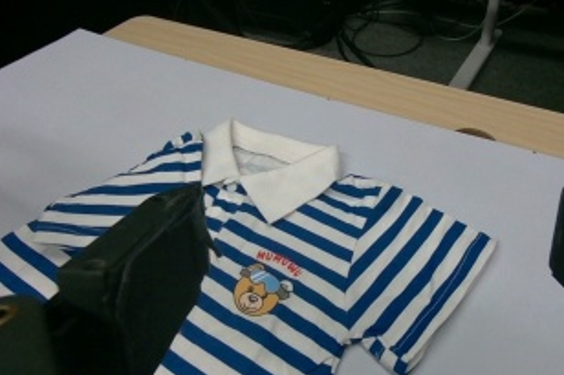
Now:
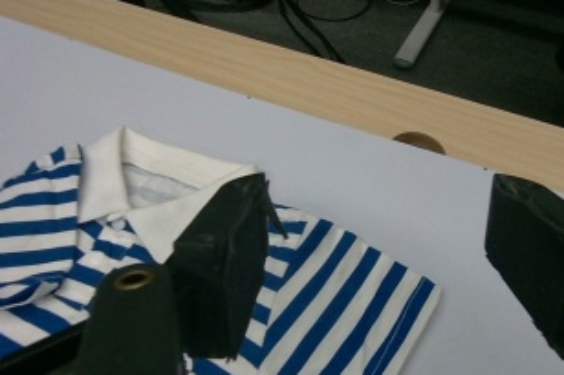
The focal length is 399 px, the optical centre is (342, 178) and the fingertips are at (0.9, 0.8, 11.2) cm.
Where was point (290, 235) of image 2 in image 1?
[367, 197]
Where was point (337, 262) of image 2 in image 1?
[407, 219]
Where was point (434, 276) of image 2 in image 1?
[490, 231]
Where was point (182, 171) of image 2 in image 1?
[278, 151]
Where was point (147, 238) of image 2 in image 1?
[256, 197]
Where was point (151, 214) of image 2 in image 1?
[258, 179]
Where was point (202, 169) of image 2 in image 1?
[293, 149]
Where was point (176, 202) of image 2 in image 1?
[276, 172]
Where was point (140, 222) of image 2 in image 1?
[249, 184]
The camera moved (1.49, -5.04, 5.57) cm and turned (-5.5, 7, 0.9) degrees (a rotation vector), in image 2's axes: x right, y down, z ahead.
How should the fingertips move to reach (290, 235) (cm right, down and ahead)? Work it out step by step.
Match in image 1: (367, 197)
Lens distortion: small
With the camera's turn undone = (367, 197) rotated by (5.5, -7, -0.9) degrees = (318, 159)
Parallax in y = 159 − 235 = -76 px
Pixels from centre = 159 − 178 = -19 px
Depth = (focal length × move down − pixels from centre × move ahead) / parallax = (399 × (-5.04) − (-19) × 5.57) / (-76) = (-2010.96 − (-105.83)) / (-76) = -1905.13 / (-76) = 25.1 cm
Right of the camera = (x − centre x) × depth / focal length = (290 − 342) × 25.1 / 399 = -3.3 cm
Down from the camera = (y − centre y) × depth / focal length = (235 − 178) × 25.1 / 399 = 3.6 cm
From the fingertips = (right, down, depth) − fingertips = (-3.3, 3.6, 25.1) − (0.9, 0.8, 11.2) = (-4.2, 2.8, 13.9) cm
Would closing now pinch that exact spot? no
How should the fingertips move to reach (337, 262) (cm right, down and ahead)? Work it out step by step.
Match in image 1: (407, 219)
Lens distortion: small
With the camera's turn undone = (407, 219) rotated by (5.5, -7, -0.9) degrees = (358, 180)
Parallax in y = 180 − 262 = -82 px
Pixels from centre = 180 − 178 = 2 px
Depth = (focal length × move down − pixels from centre × move ahead) / parallax = (399 × (-5.04) − 2 × 5.57) / (-82) = (-2010.96 − 11.14) / (-82) = -2022.1 / (-82) = 24.7 cm
Right of the camera = (x − centre x) × depth / focal length = (337 − 342) × 24.7 / 399 = -0.3 cm
Down from the camera = (y − centre y) × depth / focal length = (262 − 178) × 24.7 / 399 = 5.2 cm
From the fingertips = (right, down, depth) − fingertips = (-0.3, 5.2, 24.7) − (0.9, 0.8, 11.2) = (-1.2, 4.4, 13.5) cm
Would closing now pinch that exact spot? no
